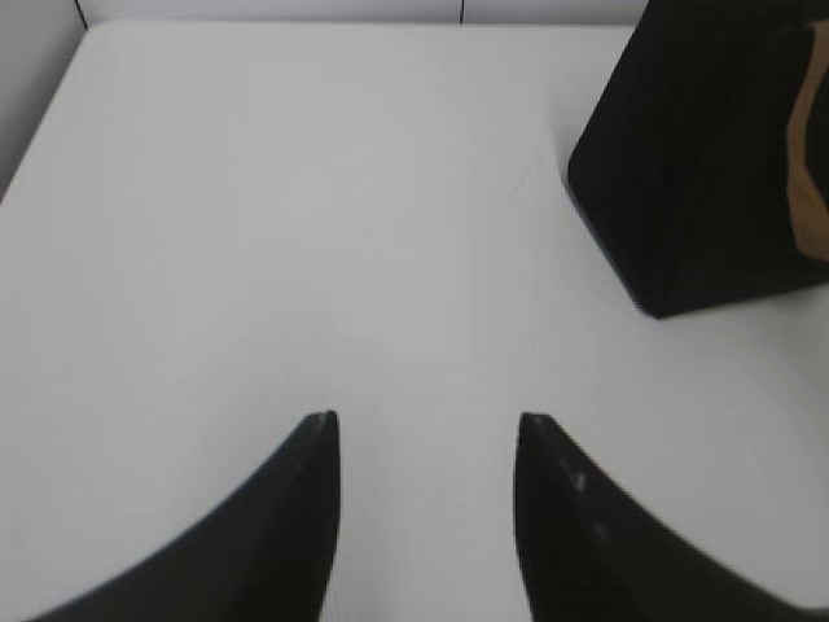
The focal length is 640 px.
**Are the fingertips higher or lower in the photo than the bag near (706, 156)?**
Lower.

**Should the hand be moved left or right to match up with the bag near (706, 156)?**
right

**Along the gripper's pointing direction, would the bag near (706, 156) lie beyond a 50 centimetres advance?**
No.

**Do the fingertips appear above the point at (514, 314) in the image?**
No.

